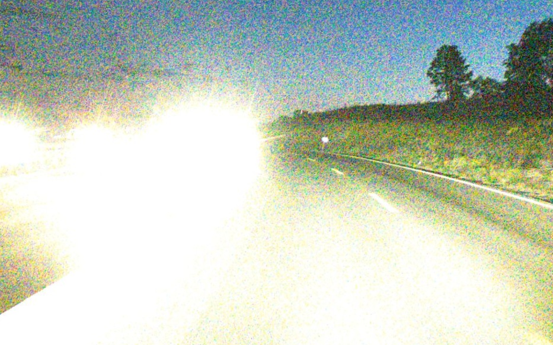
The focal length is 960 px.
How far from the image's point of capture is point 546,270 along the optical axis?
11261mm

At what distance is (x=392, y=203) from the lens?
22.2 metres

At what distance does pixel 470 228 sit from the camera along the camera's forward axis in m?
16.4

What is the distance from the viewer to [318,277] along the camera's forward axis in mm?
10651

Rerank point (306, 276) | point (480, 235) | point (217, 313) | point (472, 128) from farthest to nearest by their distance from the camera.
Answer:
point (472, 128)
point (480, 235)
point (306, 276)
point (217, 313)

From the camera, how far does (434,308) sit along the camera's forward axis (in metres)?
8.63

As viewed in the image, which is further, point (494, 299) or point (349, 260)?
point (349, 260)

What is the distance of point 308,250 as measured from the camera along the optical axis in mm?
12997

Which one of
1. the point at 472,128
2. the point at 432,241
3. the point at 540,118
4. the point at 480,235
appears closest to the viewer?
the point at 432,241

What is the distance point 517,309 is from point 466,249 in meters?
4.85

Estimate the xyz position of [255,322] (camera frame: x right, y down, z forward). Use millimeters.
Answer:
(-173, 1180, 7998)

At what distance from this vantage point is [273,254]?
41.0ft

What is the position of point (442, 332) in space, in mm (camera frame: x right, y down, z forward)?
(1321, 1218, 7603)

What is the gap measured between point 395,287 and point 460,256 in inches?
113

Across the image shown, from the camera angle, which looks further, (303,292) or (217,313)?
(303,292)

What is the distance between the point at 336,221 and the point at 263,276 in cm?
700

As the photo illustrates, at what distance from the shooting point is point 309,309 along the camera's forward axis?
8.58 m

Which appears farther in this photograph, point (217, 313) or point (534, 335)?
point (217, 313)

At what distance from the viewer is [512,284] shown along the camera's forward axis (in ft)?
33.0

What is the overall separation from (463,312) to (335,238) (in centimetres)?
609

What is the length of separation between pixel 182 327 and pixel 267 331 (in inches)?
27.1

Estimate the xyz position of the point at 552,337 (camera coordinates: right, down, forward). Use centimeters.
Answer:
(214, 123, 739)

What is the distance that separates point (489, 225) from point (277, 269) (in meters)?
7.04
